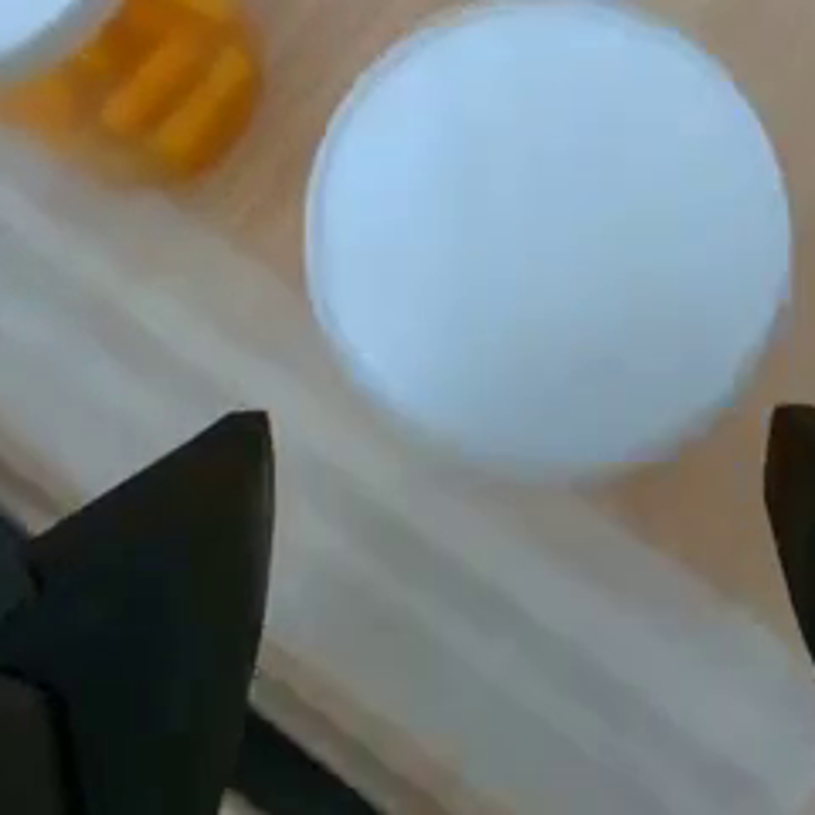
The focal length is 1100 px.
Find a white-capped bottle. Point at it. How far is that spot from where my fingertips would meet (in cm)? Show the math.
Where the fingertips would meet: at (520, 461), depth: about 11.0 cm
White-capped bottle: at (551, 229), depth: about 10.1 cm
Forward = object depth - fingertip depth = 10.1 - 11.0 = -0.9 cm
Right of the fingertips: about 0.2 cm
Down from the fingertips: about -2.3 cm
Total distance = sqrt(forward^2 + right^2 + down^2) = sqrt((-0.9)^2 + 0.2^2 + (-2.3)^2) = 2.5 cm
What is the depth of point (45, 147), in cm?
16.6
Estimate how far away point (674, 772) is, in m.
0.153
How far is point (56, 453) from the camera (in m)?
0.169
